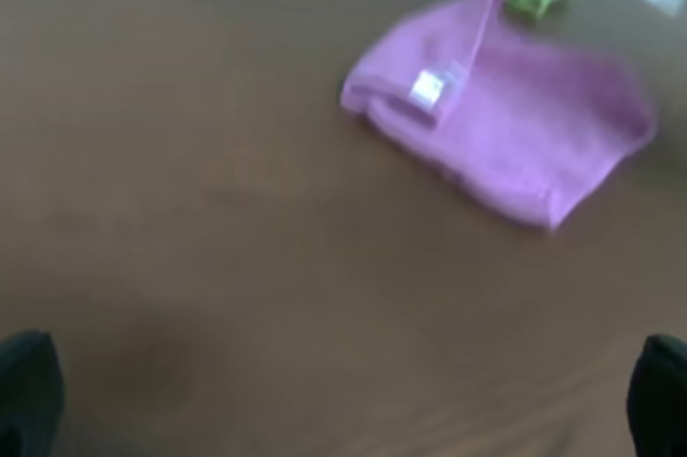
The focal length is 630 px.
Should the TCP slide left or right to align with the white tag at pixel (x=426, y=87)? Should be right.
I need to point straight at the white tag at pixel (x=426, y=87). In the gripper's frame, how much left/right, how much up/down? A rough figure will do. The gripper should go 6cm right and 9cm down.
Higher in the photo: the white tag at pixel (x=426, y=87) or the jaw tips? In the photo, the white tag at pixel (x=426, y=87) appears higher than the jaw tips.
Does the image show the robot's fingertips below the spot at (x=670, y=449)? No.
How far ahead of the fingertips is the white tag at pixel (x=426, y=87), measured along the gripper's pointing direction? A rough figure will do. 36cm or so.
